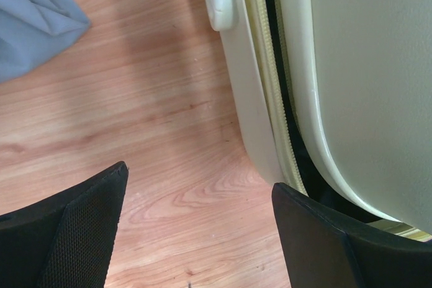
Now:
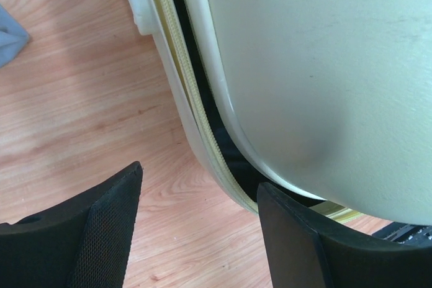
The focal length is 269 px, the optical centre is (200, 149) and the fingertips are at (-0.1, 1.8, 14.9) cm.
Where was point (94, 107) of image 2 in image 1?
[146, 98]
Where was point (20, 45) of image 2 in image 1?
[81, 31]
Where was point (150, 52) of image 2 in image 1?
[208, 44]
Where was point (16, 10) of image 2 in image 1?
out of view
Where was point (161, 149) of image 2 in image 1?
[208, 145]
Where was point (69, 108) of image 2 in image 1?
[122, 98]
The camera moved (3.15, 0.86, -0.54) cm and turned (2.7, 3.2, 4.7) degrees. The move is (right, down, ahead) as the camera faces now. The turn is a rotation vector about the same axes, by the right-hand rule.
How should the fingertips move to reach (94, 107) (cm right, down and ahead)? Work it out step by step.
Same point in image 1: (146, 98)
Lens distortion: small
Without the rotation = (146, 98) rotated by (-2.7, -3.2, -4.7) degrees = (127, 116)
Disparity in x = 127 - 94 = 33 px
Pixels from centre = 127 - 200 = -73 px
Depth = (focal length × move right - pixels from centre × move ahead) / disparity = (269 × 3.15 - (-73) × (-0.54)) / 33 = (847.35 - 39.42) / 33 = 807.93 / 33 = 24.5 cm
Right of the camera = (x - centre x) × depth / focal length = (94 - 200) × 24.5 / 269 = -9.7 cm
Down from the camera = (y - centre y) × depth / focal length = (107 - 149) × 24.5 / 269 = -3.8 cm
Offset = (right, down, depth) - fingertips = (-9.7, -3.8, 24.5) - (-0.1, 1.8, 14.9) = (-9.6, -5.6, 9.6) cm
Is that point where the fingertips would close? no
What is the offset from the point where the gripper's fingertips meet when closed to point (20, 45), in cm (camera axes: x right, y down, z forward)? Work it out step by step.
Same point in image 1: (81, 31)
Lens distortion: small
Without the rotation = (81, 31) rotated by (-2.7, -3.2, -4.7) degrees = (56, 54)
Disparity in x = 56 - 20 = 36 px
Pixels from centre = 56 - 200 = -144 px
Depth = (focal length × move right - pixels from centre × move ahead) / disparity = (269 × 3.15 - (-144) × (-0.54)) / 36 = (847.35 - 77.76) / 36 = 769.59 / 36 = 21.4 cm
Right of the camera ≈ -14.6 cm
Down from the camera ≈ -8.5 cm
Offset = (right, down, depth) - fingertips = (-14.6, -8.5, 21.4) - (-0.1, 1.8, 14.9) = (-14.5, -10.3, 6.5) cm
Is that point where the fingertips would close? no
